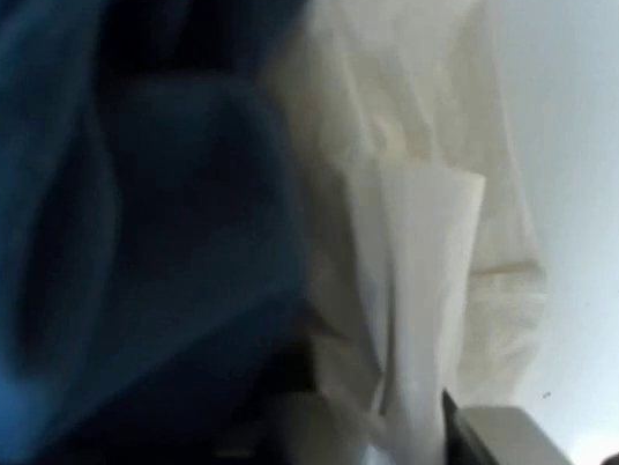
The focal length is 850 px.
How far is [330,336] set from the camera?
130 millimetres

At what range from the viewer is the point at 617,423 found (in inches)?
7.34

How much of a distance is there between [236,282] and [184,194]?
13 millimetres

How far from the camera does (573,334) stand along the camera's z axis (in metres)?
0.181

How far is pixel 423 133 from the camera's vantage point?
0.502 ft

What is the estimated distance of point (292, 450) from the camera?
0.106m

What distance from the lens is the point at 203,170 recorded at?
10.8 centimetres

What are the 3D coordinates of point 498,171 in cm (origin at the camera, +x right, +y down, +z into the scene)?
(3.4, -1.1, 16.5)

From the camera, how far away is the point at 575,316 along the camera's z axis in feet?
0.589

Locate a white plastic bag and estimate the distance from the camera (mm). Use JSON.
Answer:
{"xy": [424, 256], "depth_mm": 123}

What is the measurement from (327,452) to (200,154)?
0.041 meters

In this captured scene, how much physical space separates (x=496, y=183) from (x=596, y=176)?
0.021 m

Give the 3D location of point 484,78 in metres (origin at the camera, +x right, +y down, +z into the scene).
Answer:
(0.031, -0.027, 0.160)

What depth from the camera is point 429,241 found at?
0.123 meters
